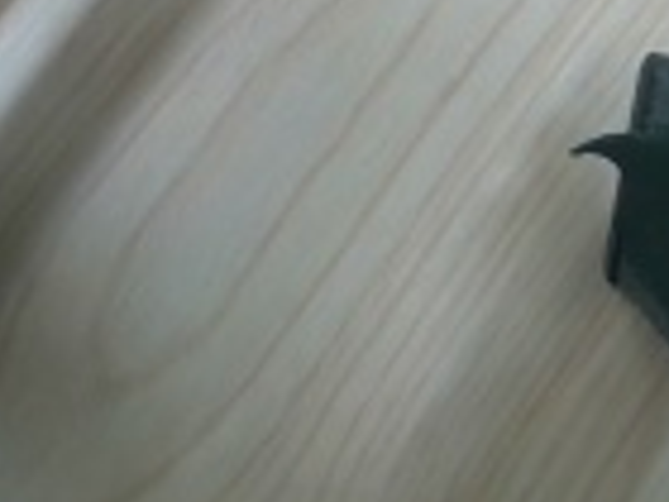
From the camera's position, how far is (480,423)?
0.372ft

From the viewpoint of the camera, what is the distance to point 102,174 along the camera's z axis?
114 millimetres

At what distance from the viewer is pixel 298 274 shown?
0.375 ft

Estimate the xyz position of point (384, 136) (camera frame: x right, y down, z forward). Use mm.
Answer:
(5, -13, 117)

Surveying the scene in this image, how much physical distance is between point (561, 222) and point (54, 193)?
55mm

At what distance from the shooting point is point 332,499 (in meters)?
0.11

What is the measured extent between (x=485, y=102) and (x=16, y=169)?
53 millimetres

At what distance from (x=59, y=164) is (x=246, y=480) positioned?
4.0 centimetres

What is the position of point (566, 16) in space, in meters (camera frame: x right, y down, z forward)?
(0.026, -0.027, 0.120)

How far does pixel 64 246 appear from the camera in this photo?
113 mm

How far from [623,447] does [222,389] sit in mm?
41

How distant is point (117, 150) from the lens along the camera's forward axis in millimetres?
115

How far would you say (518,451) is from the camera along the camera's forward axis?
11.3cm

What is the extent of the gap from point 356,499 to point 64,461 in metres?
0.03

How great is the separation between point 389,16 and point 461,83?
0.036ft

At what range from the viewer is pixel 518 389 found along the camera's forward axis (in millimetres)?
114

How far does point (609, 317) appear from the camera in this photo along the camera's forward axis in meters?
0.12

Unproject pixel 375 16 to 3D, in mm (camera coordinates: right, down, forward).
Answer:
(4, -27, 119)
